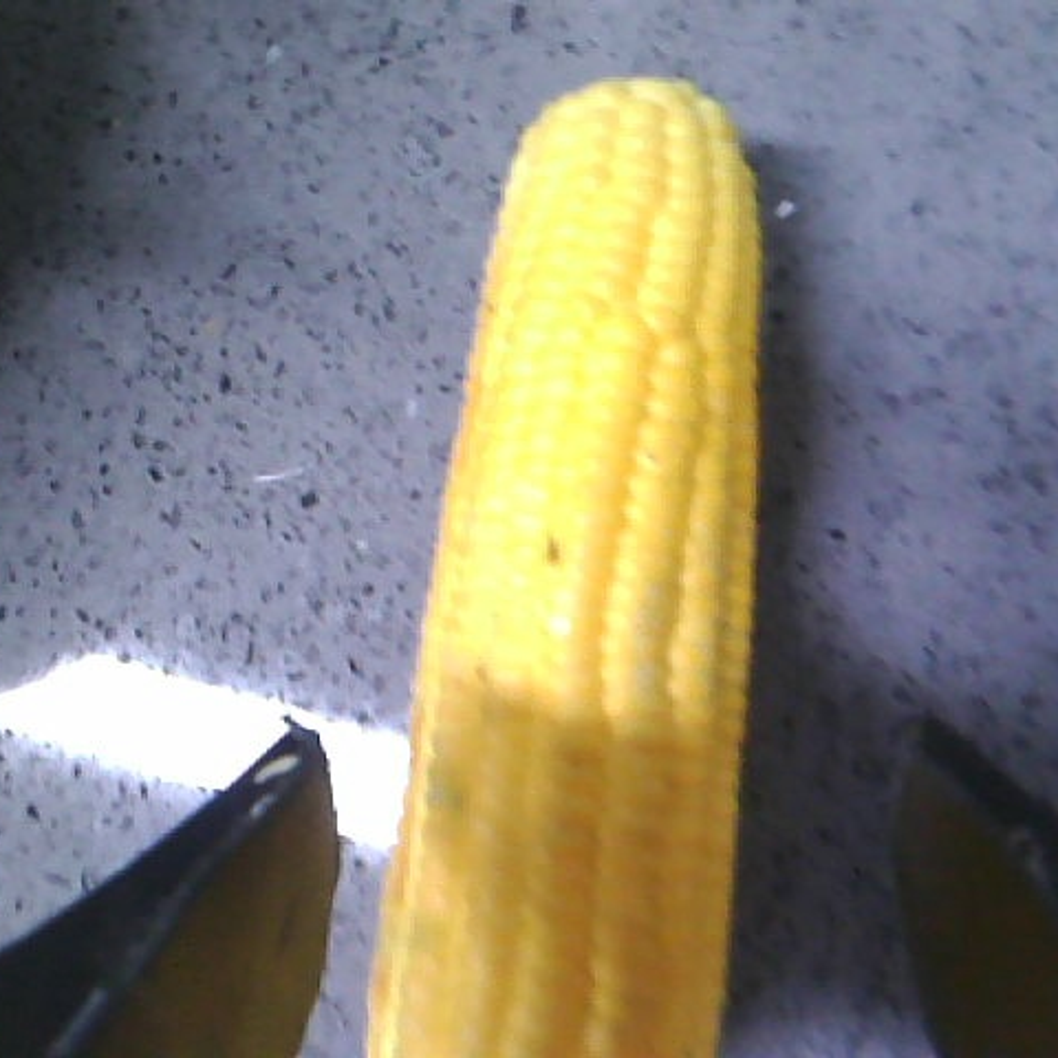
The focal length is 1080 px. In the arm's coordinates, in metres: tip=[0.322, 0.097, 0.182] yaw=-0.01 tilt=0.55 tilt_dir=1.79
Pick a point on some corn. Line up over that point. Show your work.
Corn: pixel (591, 576)
Where the gripper would land: (638, 783)
Gap right in the picture ≈ -0.005 m
Gap up in the picture ≈ 0.026 m
Picture right, in the arm's axes = (cos(yaw), sin(yaw)) = (cos(-0.01), sin(-0.01)) = (1.000, -0.010)
Picture up, in the arm's axes = (-sin(yaw), cos(yaw)) = (0.010, 1.000)
Move = gap right · picture right + gap up · picture up = -0.005 · (1.000, -0.010) + 0.026 · (0.010, 1.000) = (-0.005, 0.026) m
Target = tip + move = (0.322, 0.097) + (-0.005, 0.026) = (0.317, 0.123) m
Distance to move = √((-0.005)² + 0.026²) = 0.026 m
Lined up already (within 0.02 m)? 0.026 ≥ 0.02, so no
